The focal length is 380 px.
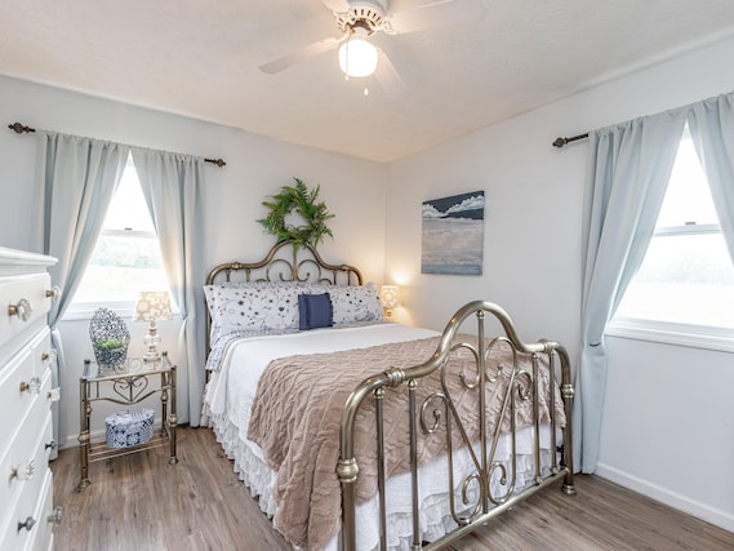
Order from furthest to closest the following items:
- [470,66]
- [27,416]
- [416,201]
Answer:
[416,201], [470,66], [27,416]

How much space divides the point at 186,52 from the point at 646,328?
10.6ft

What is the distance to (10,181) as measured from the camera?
8.48 feet

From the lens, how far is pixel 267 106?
2.95 metres

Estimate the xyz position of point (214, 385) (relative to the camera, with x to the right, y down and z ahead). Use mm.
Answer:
(-1064, 769, 2646)

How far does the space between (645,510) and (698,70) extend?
248 cm

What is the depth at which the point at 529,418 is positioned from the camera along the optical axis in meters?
2.09

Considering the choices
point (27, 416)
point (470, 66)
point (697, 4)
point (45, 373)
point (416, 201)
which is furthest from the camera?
point (416, 201)

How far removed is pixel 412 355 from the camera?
7.27 ft

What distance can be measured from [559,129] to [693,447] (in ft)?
7.12

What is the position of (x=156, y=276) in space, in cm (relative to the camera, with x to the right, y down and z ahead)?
(-174, 1, 313)

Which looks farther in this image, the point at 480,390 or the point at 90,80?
the point at 90,80

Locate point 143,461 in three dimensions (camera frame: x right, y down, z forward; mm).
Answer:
(-1526, 1272, 2593)

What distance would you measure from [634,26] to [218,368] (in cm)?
320

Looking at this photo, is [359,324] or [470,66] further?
[359,324]

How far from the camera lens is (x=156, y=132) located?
3.06 m

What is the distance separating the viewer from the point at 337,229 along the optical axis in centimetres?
407

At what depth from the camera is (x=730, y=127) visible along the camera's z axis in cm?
191

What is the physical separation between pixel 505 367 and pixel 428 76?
6.17ft

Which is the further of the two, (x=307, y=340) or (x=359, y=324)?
(x=359, y=324)

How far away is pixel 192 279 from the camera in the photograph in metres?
3.13

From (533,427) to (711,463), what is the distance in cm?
92

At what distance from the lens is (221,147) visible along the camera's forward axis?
11.0ft
